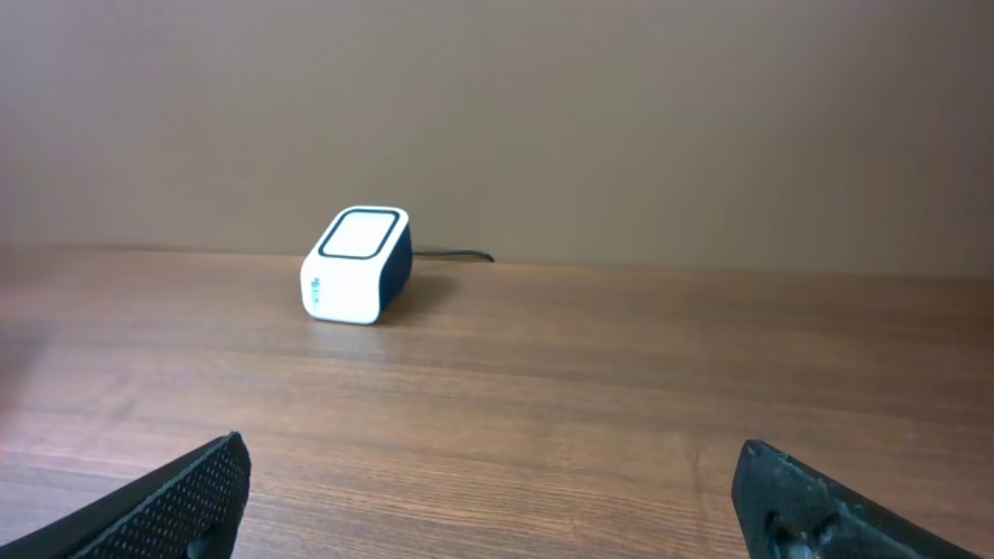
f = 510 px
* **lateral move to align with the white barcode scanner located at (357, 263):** 13.6 cm left
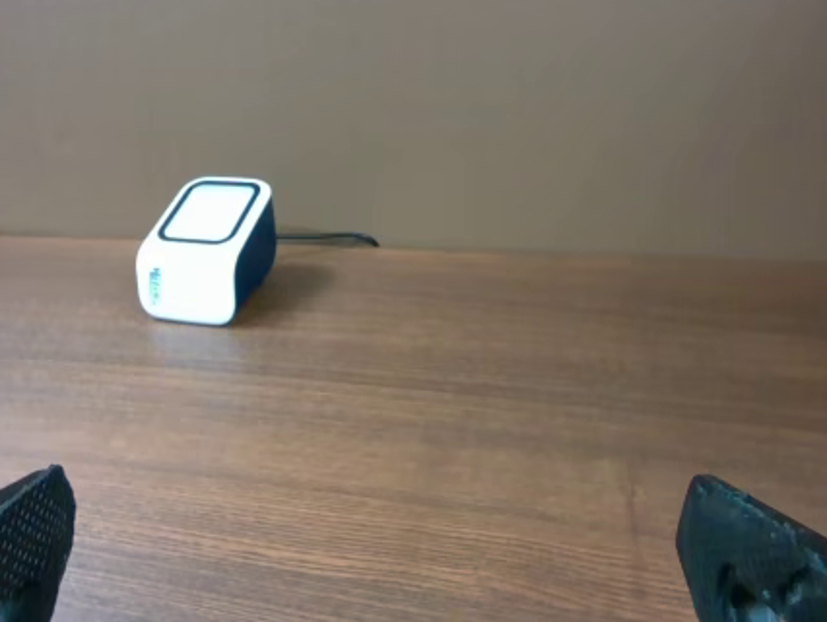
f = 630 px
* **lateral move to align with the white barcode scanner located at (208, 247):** 13.6 cm left
